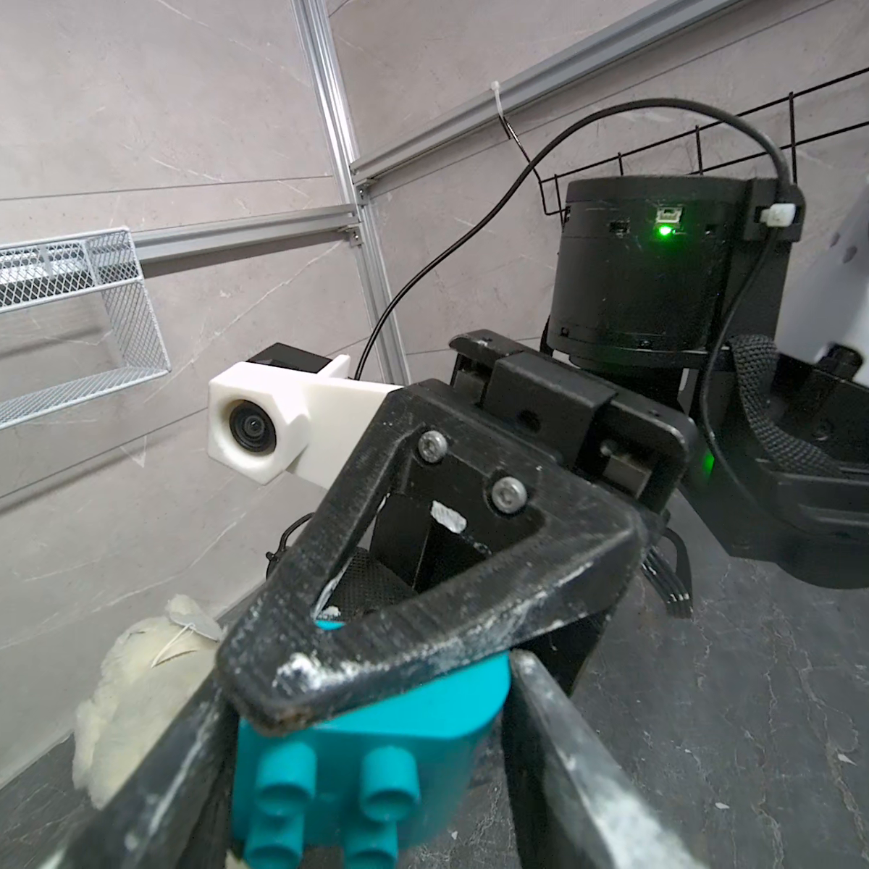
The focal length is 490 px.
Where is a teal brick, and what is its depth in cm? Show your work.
Location: (358, 752)
Edge pixels: (231, 816), (475, 753)
Size in pixels = √((475 - 231)² + (816 - 753)²) = 252 px
True size ≈ 4.0 cm
Distance = focal length × true size / size in pixels = 490 × 4.0 / 252 = 7.8 cm
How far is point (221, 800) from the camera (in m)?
0.077
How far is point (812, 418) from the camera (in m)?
0.160
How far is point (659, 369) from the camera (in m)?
0.167
